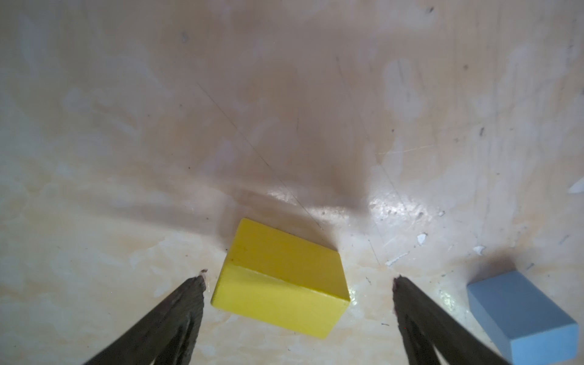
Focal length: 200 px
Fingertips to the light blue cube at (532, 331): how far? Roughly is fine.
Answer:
Straight-line range from the fingertips to the light blue cube at (532, 331): 12 cm.
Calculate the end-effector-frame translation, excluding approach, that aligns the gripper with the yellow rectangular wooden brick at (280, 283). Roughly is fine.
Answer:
The lateral and vertical move bringing the gripper in line with the yellow rectangular wooden brick at (280, 283) is 1 cm left and 1 cm up.
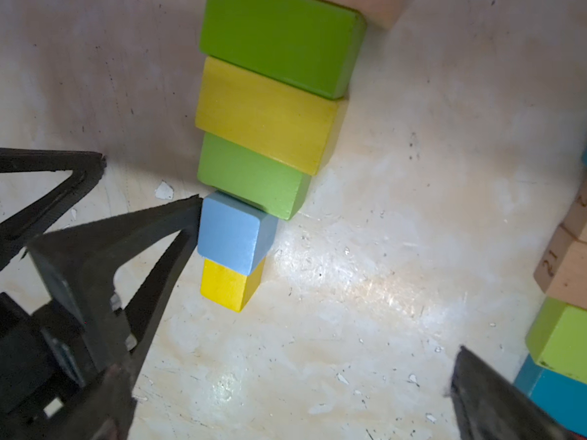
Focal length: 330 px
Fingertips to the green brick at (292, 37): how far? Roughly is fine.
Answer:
Straight-line range from the fingertips to the green brick at (292, 37): 11 cm.
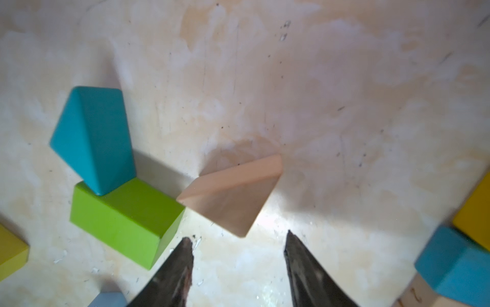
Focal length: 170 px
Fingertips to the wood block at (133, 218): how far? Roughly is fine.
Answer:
Straight-line range from the fingertips to the wood block at (133, 218): 7 cm.
